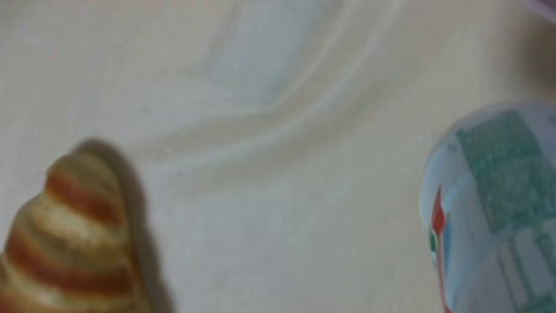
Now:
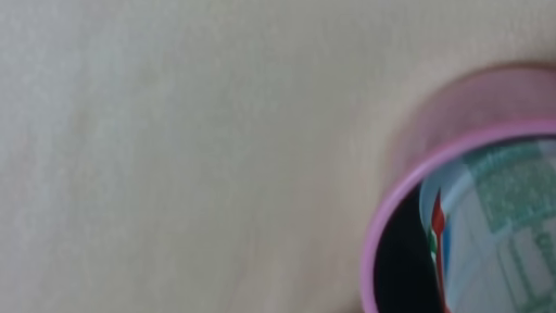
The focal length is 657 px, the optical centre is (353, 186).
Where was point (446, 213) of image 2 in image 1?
moved
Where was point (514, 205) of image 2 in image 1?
moved
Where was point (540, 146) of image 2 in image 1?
moved
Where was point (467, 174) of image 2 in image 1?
moved
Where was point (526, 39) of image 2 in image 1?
out of view
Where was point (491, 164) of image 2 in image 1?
moved
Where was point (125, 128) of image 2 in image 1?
out of view
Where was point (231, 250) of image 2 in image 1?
out of view
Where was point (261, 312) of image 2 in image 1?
out of view
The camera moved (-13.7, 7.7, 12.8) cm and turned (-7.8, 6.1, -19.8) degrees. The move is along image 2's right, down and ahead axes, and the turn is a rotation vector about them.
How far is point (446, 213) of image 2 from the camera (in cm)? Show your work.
In image 1: it moved, so can't triangulate
Depth by eye ≈ 14.6 cm
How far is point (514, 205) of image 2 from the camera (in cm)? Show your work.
In image 1: it moved, so can't triangulate
Depth by eye ≈ 12.9 cm
